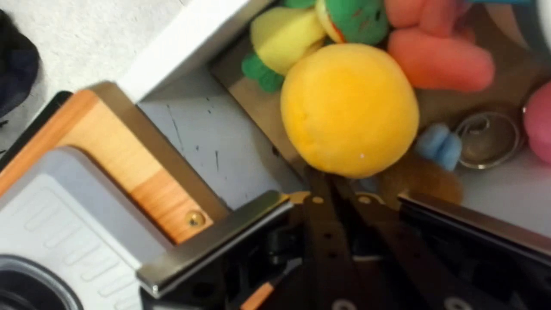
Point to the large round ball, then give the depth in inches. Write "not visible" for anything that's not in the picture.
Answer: x=350, y=110, 5 inches
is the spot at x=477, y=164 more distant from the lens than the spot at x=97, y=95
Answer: Yes.
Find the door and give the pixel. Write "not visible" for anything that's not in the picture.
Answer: not visible
